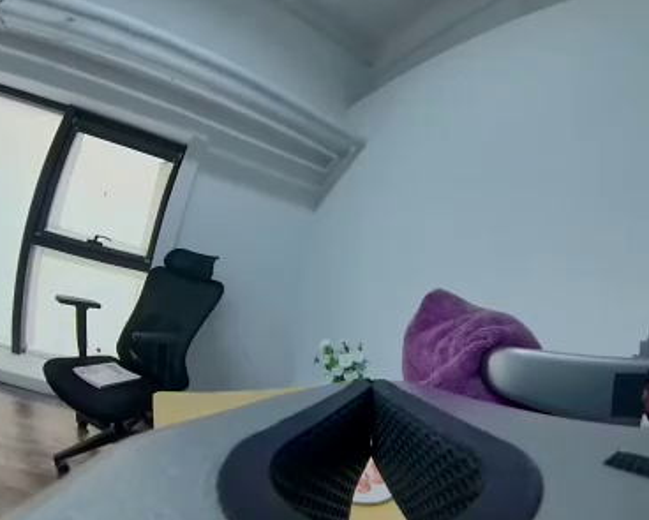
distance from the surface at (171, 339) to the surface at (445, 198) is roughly 1.34 m
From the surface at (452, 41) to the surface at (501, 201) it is 1.44 m.
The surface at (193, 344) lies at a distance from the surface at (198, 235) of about 0.74 m.
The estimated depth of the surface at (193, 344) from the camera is 1.76 m.
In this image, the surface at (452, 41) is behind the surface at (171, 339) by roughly 0.38 m.
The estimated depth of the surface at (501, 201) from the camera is 0.90 m.
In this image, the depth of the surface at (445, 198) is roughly 1.14 m.
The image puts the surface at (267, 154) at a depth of 1.99 m.
